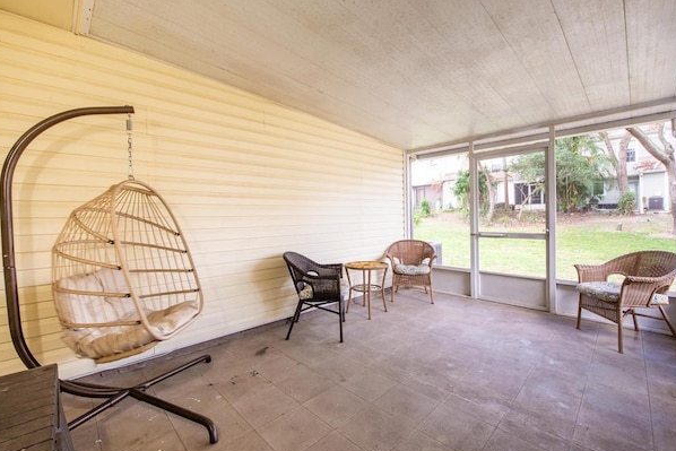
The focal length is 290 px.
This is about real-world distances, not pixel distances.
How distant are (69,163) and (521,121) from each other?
463 cm

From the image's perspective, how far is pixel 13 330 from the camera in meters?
1.72

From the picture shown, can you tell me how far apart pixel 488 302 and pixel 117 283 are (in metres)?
4.31

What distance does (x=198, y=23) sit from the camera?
1.93 metres

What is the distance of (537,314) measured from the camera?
3535 mm

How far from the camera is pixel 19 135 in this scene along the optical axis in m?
2.00

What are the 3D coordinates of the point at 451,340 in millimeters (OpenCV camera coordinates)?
(1153, 1161, 2890)

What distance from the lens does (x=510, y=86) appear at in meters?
2.62

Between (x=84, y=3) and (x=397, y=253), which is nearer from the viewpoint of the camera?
(x=84, y=3)

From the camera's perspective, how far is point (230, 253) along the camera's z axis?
297 cm

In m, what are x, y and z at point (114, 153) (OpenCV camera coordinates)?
(-1.79, -0.59, 2.36)

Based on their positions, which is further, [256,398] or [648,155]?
[648,155]

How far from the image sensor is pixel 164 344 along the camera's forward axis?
2630 millimetres

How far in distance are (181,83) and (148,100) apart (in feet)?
1.10

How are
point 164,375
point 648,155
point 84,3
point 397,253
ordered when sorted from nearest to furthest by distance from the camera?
point 84,3
point 164,375
point 648,155
point 397,253

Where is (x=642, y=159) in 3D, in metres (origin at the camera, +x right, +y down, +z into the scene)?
(3.41, -0.73, 3.09)

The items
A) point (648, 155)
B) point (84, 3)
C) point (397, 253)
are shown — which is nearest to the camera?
point (84, 3)

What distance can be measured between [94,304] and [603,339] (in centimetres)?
440

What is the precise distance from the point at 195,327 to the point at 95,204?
1398 mm

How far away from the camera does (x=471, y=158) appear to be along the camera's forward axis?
4288mm

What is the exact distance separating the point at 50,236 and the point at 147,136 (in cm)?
102

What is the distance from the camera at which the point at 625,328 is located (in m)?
3.02

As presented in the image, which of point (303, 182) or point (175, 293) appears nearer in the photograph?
point (175, 293)
